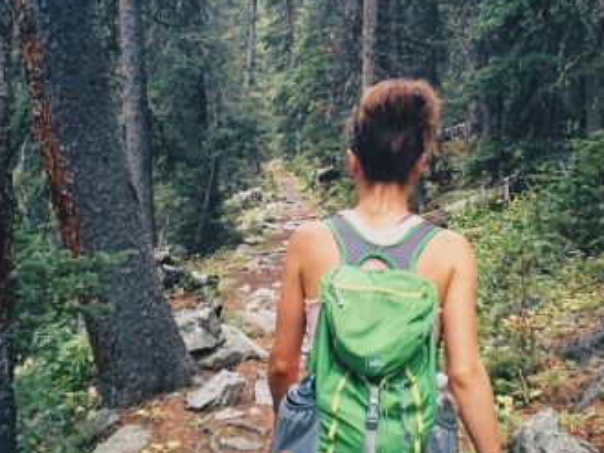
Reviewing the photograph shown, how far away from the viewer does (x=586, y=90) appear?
13.1 m

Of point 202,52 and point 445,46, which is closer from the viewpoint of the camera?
point 202,52

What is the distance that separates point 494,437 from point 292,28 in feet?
73.6

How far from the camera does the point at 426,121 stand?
234cm

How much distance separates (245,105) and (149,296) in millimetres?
15716

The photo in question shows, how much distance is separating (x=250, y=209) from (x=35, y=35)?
719 inches

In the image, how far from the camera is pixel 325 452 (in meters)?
2.05

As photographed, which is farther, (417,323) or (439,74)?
(439,74)

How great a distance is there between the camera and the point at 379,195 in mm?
2348

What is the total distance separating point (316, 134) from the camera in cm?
2383

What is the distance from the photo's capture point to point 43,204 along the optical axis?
40.4 ft

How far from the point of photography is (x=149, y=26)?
15722mm

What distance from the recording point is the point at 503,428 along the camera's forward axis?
4.75 m

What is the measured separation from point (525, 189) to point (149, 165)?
844 cm

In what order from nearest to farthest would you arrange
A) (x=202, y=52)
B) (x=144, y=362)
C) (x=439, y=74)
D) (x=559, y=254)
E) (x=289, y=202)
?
1. (x=144, y=362)
2. (x=559, y=254)
3. (x=202, y=52)
4. (x=439, y=74)
5. (x=289, y=202)

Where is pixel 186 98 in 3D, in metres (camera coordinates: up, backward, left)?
(3.39, -16.70, 2.99)

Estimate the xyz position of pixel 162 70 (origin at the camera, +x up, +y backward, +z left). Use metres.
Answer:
(3.89, -15.83, 3.42)

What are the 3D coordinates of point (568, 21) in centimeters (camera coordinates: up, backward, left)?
(403, -1188, -525)

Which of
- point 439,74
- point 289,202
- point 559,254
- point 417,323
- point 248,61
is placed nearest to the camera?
point 417,323

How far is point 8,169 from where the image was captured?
418 centimetres

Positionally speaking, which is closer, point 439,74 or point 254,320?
point 254,320

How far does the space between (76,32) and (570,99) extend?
36.1ft

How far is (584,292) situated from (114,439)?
5.55 m
